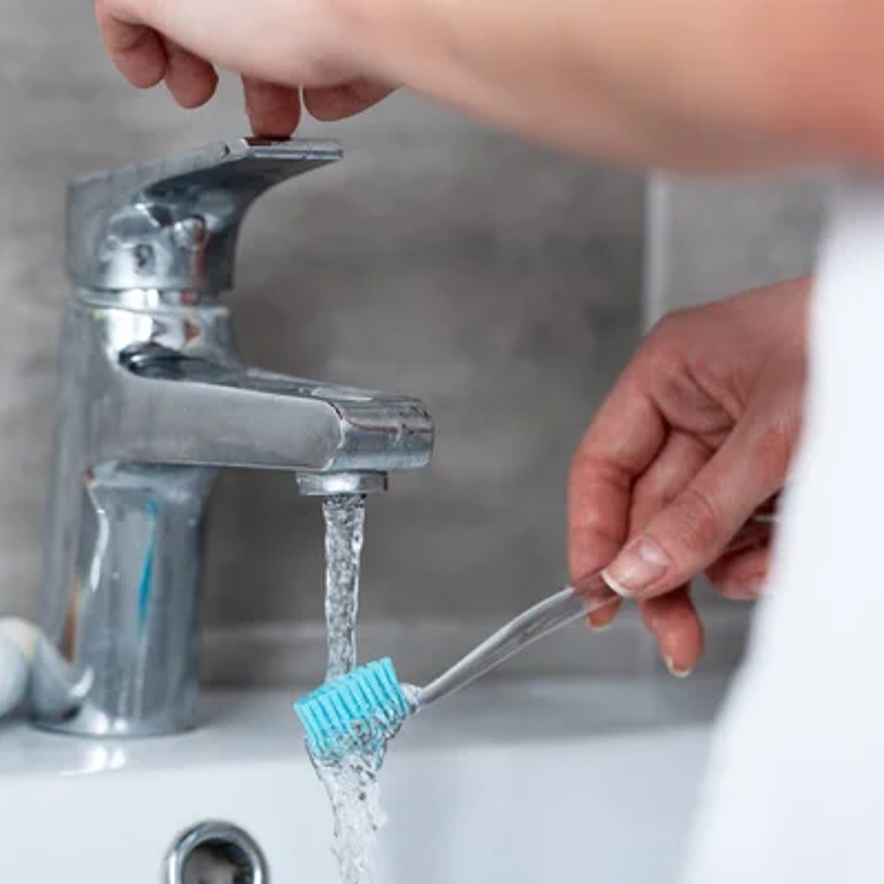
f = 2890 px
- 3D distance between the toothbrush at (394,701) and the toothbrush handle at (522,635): 6.2 cm
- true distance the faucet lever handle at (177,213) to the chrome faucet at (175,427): 5.7 cm
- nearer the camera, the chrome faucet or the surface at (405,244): The chrome faucet
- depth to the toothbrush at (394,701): 71.7 cm
